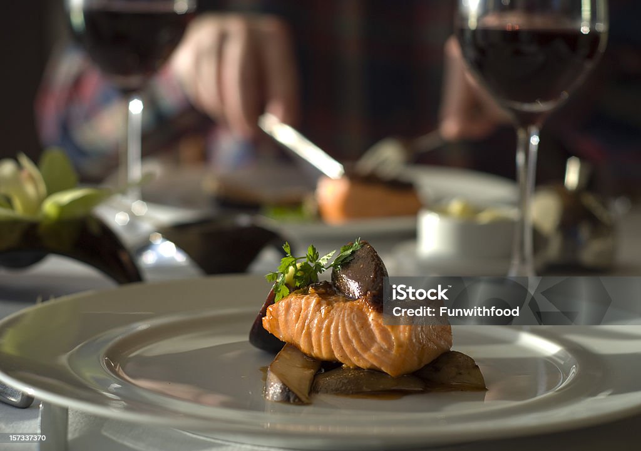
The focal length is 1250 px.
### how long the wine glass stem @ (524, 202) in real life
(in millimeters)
Approximately 80 mm

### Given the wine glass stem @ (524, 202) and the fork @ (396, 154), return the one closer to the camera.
The wine glass stem

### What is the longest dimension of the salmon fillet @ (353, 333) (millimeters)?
Approximately 76 mm

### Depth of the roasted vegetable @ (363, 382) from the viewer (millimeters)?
Approximately 502 mm

